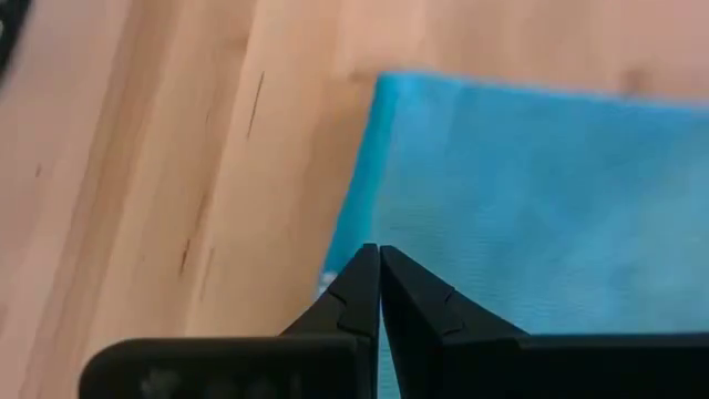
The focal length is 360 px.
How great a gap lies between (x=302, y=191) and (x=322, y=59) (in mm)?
67

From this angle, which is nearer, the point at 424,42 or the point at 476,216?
the point at 476,216

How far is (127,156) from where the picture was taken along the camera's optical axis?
0.177 m

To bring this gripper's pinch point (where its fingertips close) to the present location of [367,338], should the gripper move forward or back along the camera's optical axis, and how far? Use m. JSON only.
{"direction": "back", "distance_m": 0.053}

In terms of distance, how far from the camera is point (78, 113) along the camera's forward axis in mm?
187

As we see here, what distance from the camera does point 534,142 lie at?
15.1 centimetres

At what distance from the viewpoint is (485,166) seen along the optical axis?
0.152 metres

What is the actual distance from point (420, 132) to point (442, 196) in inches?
1.18

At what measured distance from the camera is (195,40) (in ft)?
0.618

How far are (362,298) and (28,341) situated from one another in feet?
0.587

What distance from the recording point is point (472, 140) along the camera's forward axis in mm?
155

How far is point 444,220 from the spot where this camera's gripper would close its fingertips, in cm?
4.9

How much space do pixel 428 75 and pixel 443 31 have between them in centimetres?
2.6

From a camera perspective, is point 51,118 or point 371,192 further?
point 51,118

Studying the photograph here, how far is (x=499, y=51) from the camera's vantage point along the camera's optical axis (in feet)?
0.541

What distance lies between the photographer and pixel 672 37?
0.156 metres

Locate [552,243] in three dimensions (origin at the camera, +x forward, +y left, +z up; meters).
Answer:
(0.142, -0.079, -0.017)

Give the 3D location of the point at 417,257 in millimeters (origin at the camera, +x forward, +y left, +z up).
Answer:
(145, -26, -24)

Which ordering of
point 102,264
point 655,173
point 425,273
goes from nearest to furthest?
1. point 425,273
2. point 655,173
3. point 102,264

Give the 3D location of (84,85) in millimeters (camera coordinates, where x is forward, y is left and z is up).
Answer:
(191, 144, 61)

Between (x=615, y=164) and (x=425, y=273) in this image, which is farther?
(x=615, y=164)

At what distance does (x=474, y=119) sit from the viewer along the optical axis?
0.513ft

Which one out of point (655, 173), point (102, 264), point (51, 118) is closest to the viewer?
point (655, 173)

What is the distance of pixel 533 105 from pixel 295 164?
10.8 centimetres

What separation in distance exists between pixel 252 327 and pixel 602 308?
0.451 ft

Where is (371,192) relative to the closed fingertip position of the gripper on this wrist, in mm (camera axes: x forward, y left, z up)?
(45, 3, 22)

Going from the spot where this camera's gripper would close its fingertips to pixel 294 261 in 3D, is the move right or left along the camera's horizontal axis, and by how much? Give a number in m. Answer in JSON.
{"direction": "left", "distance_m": 0.036}
